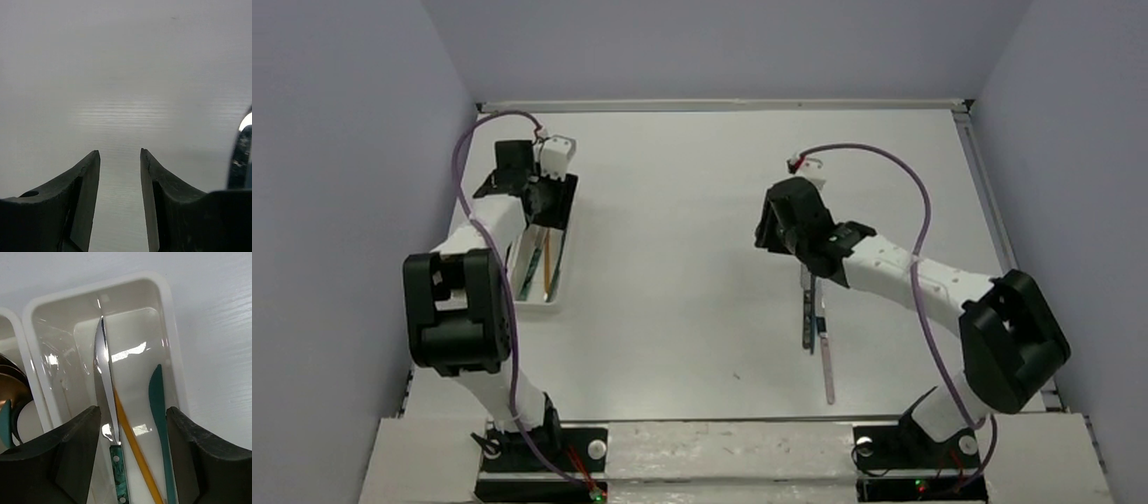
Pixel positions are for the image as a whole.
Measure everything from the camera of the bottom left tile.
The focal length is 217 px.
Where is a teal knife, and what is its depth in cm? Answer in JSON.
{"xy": [157, 398], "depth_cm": 20.3}
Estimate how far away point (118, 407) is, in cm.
20.8
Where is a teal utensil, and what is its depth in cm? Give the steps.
Pixel: (5, 423)
Edge pixels: (3, 405), (5, 445)
Size in pixels = √((5 - 3)² + (445 - 405)²) = 40 px
True size ≈ 3.5 cm
Distance from the camera = focal length × true size / size in pixels = 217 × 3.5 / 40 = 19.0 cm
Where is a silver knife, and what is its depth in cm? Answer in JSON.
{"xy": [105, 370], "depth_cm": 20.3}
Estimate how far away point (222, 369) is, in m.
0.20
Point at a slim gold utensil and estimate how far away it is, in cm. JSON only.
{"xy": [131, 442], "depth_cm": 21.2}
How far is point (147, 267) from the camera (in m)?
0.18
